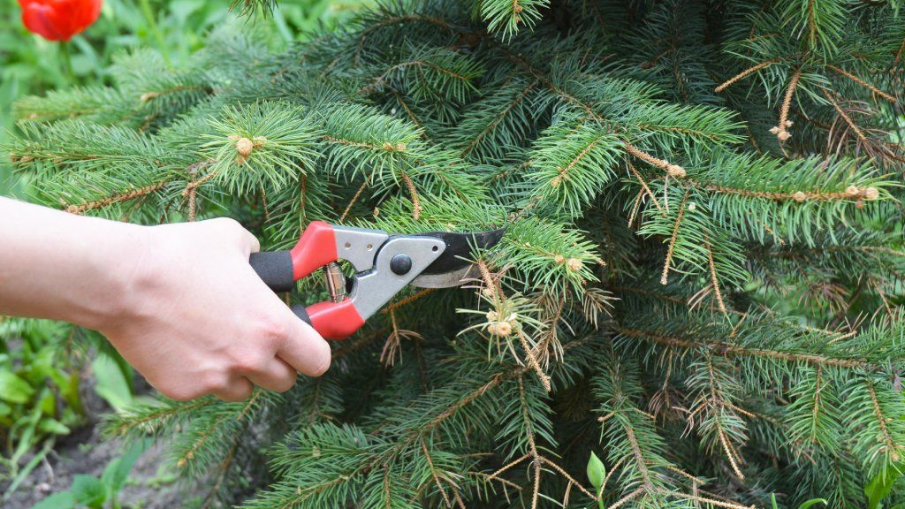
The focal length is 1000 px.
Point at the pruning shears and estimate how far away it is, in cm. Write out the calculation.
Location: (370, 268)
Endpoints: (265, 283), (498, 241)
Apparent size = sqrt((498 - 265)^2 + (283 - 241)^2) = 237 px
Real size ≈ 12.2 cm
Distance from the camera = focal length * real size / apparent size = 1000 * 12.2 / 237 = 51.5 cm
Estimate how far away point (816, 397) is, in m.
0.52
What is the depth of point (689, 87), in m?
0.59
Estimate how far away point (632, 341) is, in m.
0.61
